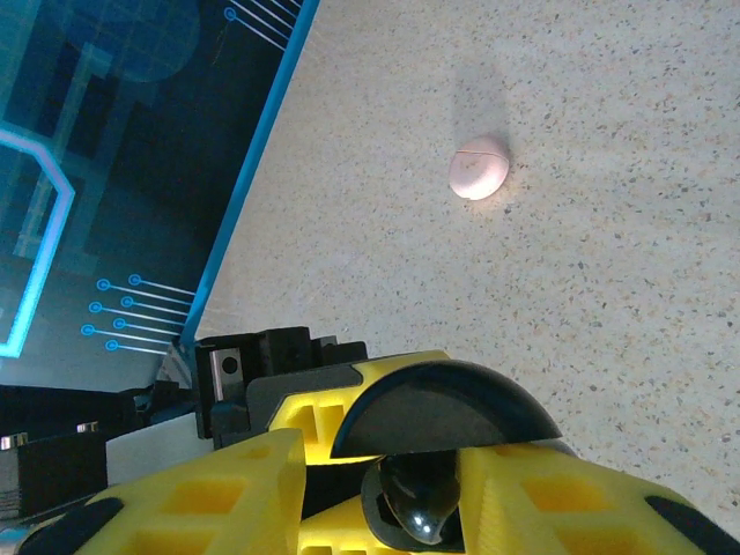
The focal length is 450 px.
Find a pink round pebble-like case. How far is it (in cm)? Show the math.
Location: (478, 169)
Opposite edges: (479, 135), (479, 199)
Size in pixels = 199 - 135 = 64 px
Actual size: about 4.9 cm
Distance = focal length * actual size / size in pixels = 450 * 4.9 / 64 = 34.5 cm
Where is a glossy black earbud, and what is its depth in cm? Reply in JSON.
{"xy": [421, 507], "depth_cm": 8.9}
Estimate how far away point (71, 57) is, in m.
0.583
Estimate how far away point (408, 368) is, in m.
0.091
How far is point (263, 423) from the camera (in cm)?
13.1
